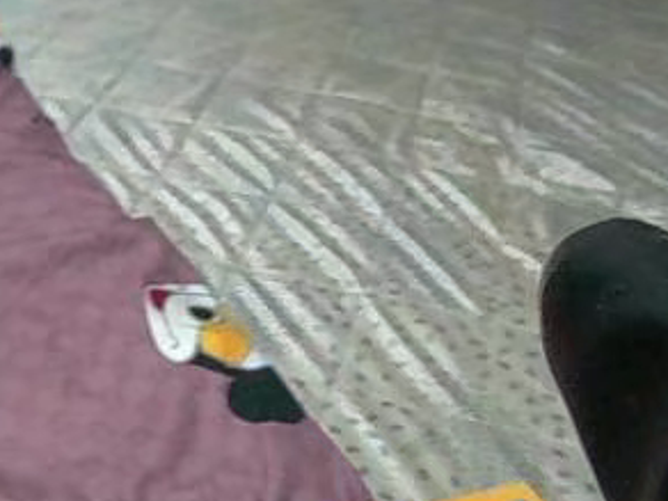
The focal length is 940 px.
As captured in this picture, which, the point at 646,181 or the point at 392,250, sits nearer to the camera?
the point at 392,250

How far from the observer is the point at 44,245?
23.01 inches

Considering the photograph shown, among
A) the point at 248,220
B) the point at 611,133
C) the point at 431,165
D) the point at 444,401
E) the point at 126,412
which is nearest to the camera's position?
the point at 126,412

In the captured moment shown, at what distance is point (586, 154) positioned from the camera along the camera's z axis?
2.819ft

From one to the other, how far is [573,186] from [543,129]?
0.308 feet

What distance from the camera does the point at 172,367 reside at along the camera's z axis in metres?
0.536

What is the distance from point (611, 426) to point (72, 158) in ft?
2.118

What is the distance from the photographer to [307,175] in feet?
2.494

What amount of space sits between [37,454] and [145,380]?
78mm

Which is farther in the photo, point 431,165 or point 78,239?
point 431,165

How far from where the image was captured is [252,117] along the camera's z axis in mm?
819

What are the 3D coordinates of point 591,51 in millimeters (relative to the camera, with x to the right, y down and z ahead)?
(271, -213, 1044)

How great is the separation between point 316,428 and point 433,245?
0.711 ft

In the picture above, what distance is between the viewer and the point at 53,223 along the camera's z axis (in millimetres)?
607

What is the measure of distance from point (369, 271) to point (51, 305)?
0.232 m

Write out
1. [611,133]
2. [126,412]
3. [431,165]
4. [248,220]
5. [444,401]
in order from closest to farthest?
[126,412] < [444,401] < [248,220] < [431,165] < [611,133]

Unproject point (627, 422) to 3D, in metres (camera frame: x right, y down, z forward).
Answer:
(0.026, 0.016, 0.089)

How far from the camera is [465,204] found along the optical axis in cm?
76.3

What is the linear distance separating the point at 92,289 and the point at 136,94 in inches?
11.78

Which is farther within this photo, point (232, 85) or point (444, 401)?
point (232, 85)

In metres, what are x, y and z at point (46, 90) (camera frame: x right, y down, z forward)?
(-0.254, -0.142, 0.801)

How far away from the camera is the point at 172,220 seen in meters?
0.684

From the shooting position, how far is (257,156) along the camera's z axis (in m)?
0.770
